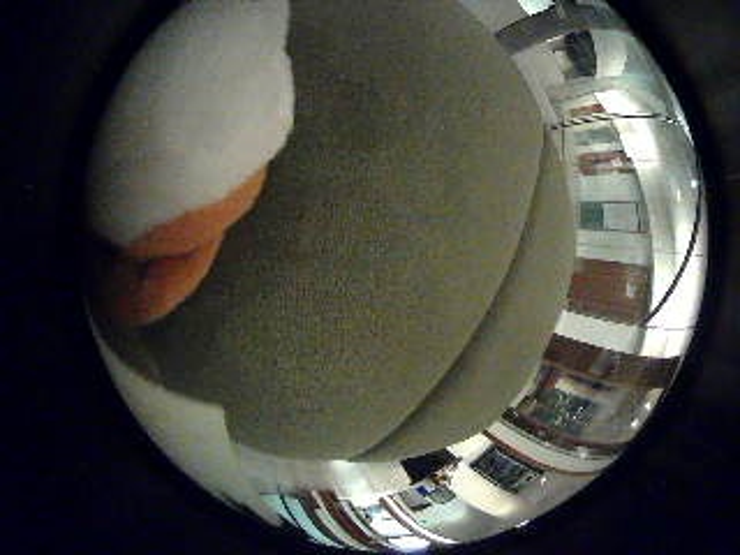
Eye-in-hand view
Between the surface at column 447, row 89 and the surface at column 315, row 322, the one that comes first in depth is the surface at column 315, row 322.
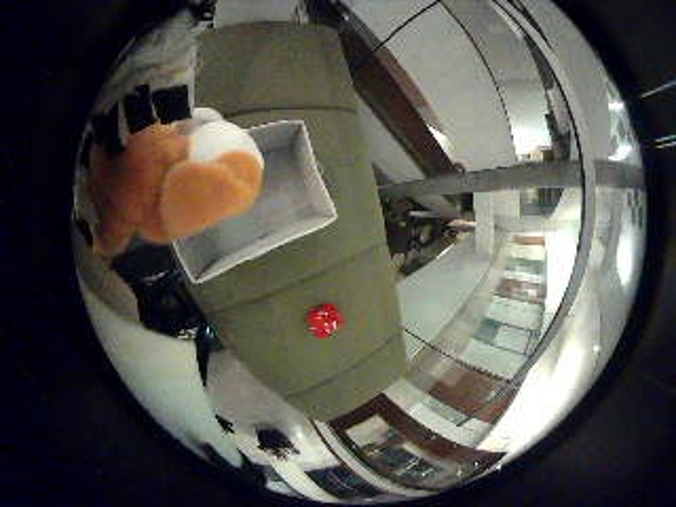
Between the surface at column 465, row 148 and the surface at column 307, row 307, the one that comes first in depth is the surface at column 307, row 307.
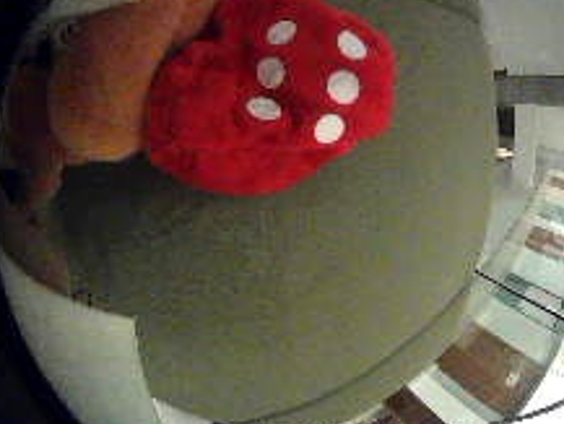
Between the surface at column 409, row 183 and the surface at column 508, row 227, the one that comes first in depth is the surface at column 409, row 183.
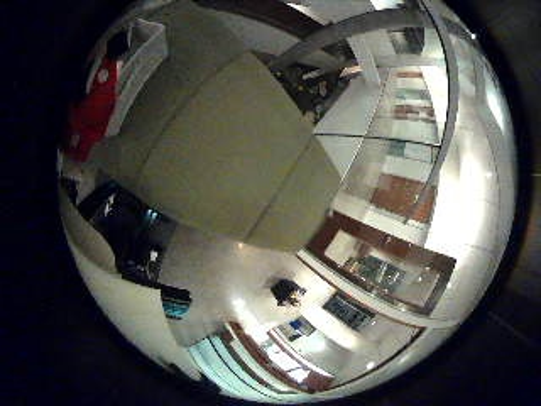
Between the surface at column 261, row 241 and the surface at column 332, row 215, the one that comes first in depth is the surface at column 261, row 241.
